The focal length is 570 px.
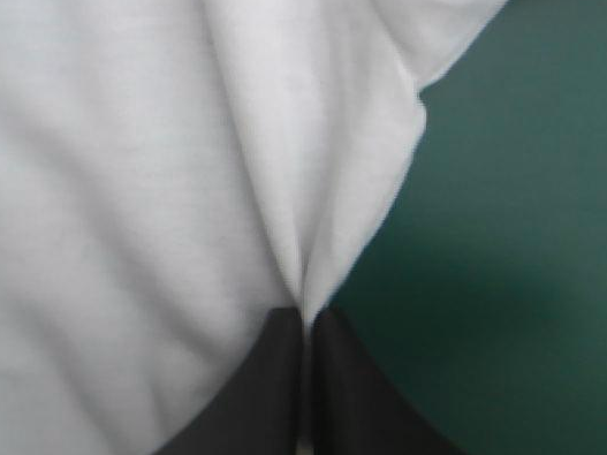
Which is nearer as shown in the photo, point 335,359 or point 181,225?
point 335,359

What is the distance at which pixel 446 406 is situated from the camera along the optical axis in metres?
0.13

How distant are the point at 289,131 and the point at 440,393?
0.222 feet

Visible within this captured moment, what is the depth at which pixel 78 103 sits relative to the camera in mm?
119

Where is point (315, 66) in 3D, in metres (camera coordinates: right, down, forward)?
(0.002, -0.032, 0.113)

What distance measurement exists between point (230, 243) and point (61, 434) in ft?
0.20

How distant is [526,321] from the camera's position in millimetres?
125

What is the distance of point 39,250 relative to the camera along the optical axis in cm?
12.7

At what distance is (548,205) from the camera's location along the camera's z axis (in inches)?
4.70

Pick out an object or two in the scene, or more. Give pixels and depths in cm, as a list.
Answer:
- T-shirt [130,169]: 12.1 cm

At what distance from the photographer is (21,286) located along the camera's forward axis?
0.13 meters

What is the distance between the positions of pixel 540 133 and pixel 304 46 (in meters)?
0.05

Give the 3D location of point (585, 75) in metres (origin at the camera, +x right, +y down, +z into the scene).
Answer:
(0.056, -0.030, 0.113)

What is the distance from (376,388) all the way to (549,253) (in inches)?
2.21

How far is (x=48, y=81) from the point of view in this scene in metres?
0.12

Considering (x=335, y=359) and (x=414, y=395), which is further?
(x=414, y=395)

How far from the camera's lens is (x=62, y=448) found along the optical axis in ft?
0.45
